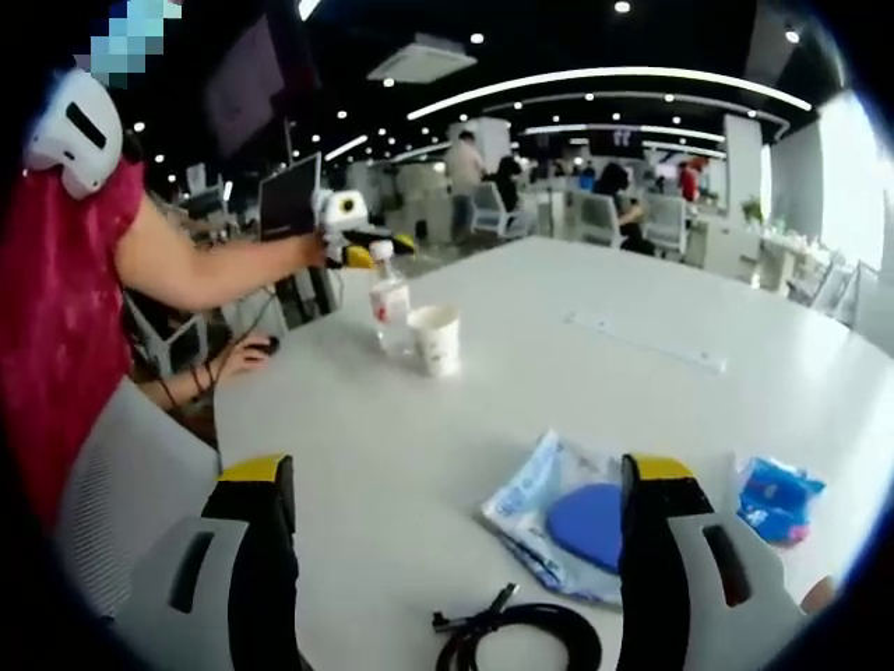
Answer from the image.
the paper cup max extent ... 0.10m
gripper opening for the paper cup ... 0.06m
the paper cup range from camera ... 0.37m
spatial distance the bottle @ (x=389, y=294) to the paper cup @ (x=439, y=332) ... 0.10m
